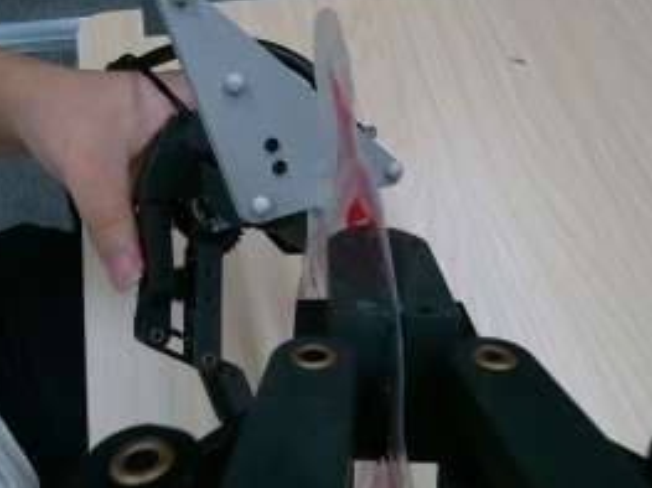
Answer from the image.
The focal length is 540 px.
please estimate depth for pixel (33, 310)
0.415 m
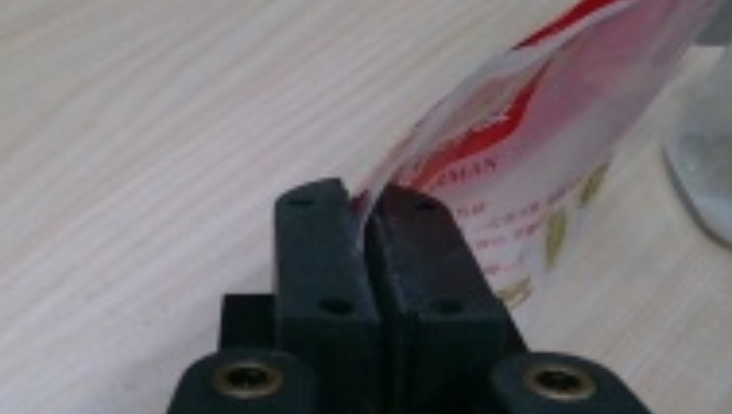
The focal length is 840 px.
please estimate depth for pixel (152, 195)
0.312 m
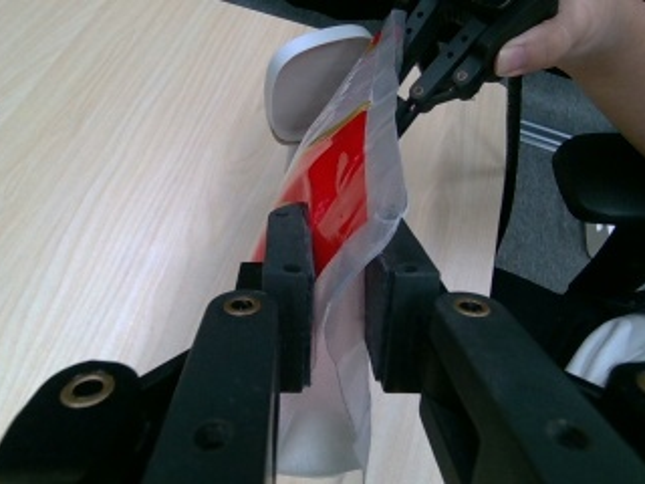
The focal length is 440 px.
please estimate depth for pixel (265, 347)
0.066 m
